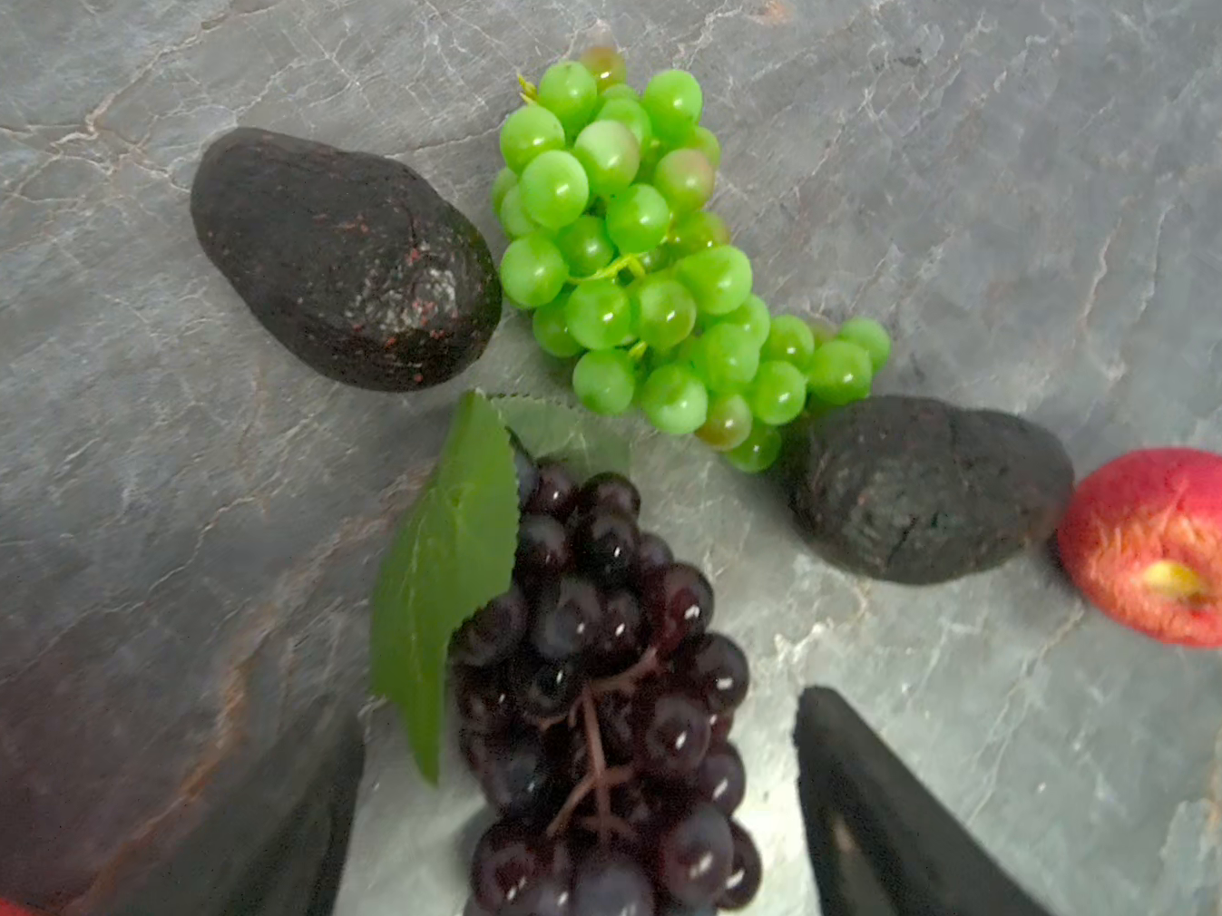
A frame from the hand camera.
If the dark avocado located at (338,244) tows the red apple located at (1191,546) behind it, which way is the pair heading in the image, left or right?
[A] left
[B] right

A

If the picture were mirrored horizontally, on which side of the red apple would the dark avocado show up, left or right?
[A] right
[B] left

A

